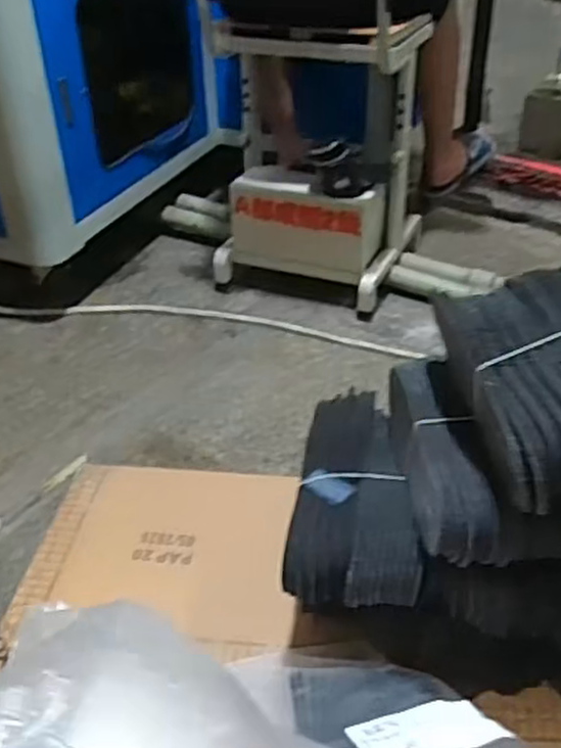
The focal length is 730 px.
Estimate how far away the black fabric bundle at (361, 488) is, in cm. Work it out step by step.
Edges: (354, 391), (353, 609)
Real span ≈ 17.0 cm
Apparent span = √((354 - 353)² + (609 - 391)²) = 218 px
Depth = focal length · real span / apparent span = 730 · 17.0 / 218 = 56.9 cm
